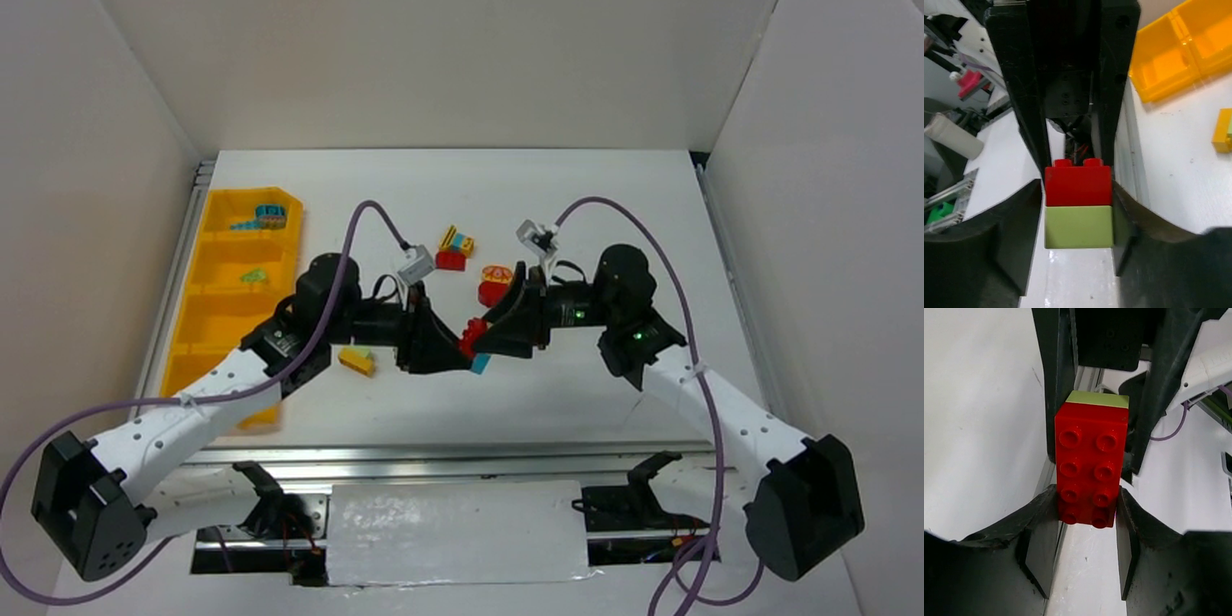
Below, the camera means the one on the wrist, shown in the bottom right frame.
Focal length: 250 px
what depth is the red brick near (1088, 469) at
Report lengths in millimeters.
Approx. 122 millimeters
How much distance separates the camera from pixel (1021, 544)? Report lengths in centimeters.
Approx. 7 centimeters
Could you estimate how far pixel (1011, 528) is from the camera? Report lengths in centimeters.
Approx. 9 centimeters
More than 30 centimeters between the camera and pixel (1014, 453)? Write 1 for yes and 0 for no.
1
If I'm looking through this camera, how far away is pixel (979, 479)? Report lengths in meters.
Approx. 0.37 meters
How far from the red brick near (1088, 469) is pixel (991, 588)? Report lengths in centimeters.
Approx. 7 centimeters
